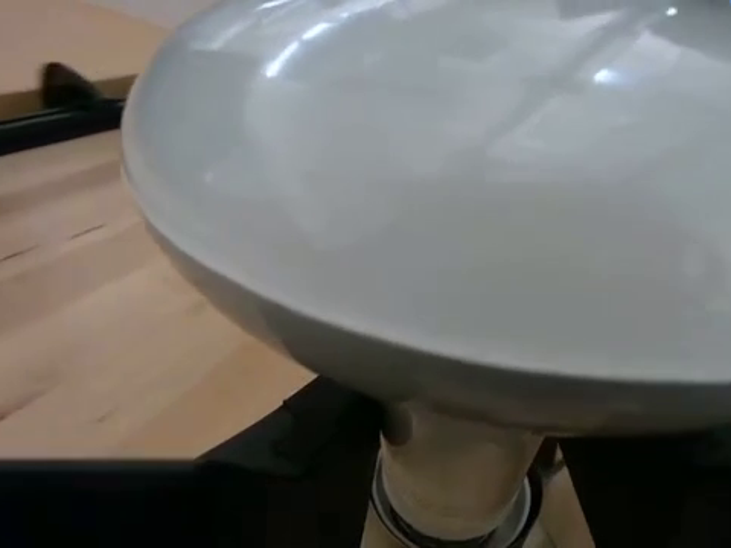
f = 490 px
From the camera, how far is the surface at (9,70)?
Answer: about 544 millimeters
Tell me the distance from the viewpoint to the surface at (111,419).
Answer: about 225 millimeters
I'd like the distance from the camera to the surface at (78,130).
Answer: about 465 millimeters
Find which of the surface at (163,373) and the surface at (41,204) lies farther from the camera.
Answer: the surface at (41,204)
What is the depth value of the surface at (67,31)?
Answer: about 722 millimeters
